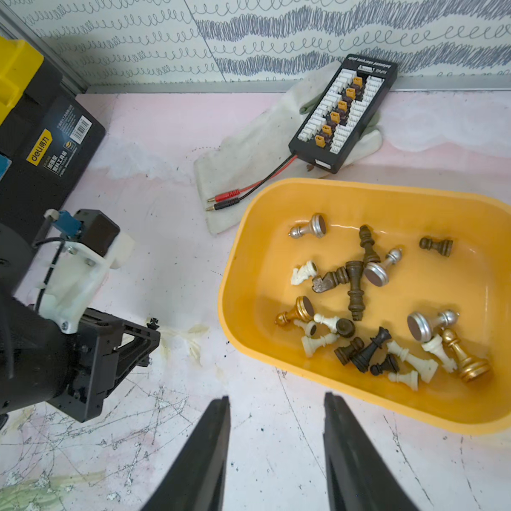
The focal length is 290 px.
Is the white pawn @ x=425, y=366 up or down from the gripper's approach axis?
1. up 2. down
2
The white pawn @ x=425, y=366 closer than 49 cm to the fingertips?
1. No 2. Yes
2
